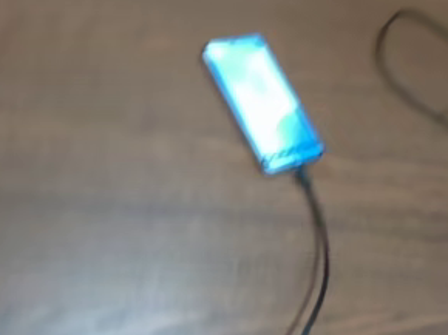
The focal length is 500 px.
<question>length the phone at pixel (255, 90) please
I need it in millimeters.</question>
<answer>approx. 160 millimeters</answer>
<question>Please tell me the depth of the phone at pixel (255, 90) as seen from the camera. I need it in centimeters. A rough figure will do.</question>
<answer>approx. 53 centimeters</answer>
